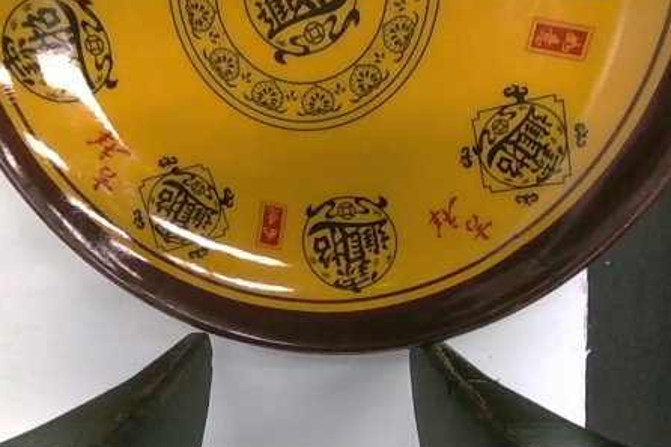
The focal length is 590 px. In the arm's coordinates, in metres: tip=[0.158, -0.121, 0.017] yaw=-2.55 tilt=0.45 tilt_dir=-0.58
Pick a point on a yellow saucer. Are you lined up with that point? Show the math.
Yellow saucer: at (346, 131)
Where the gripper would land: (309, 348)
Gap right in the picture ≈ 0.007 m
Gap up in the picture ≈ 0.054 m
Picture right, in the arm's axes = (cos(yaw), sin(yaw)) = (cos(-2.55), sin(-2.55)) = (-0.830, -0.558)
Picture up, in the arm's axes = (-sin(yaw), cos(yaw)) = (0.558, -0.830)
Move = gap right · picture right + gap up · picture up = 0.007 · (-0.830, -0.558) + 0.054 · (0.558, -0.830) = (0.024, -0.049) m
New position = tip + move = (0.158, -0.121) + (0.024, -0.049) = (0.182, -0.170) m
Distance to move = √(0.024² + (-0.049)²) = 0.055 m
Lined up (within 0.02 m)? 0.055 ≥ 0.02, so no
